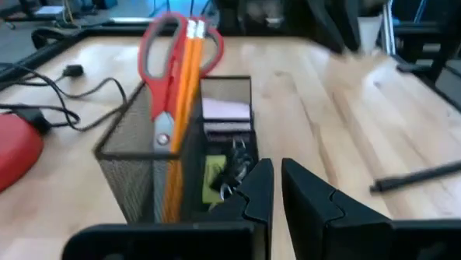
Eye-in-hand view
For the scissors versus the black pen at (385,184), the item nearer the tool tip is the scissors.
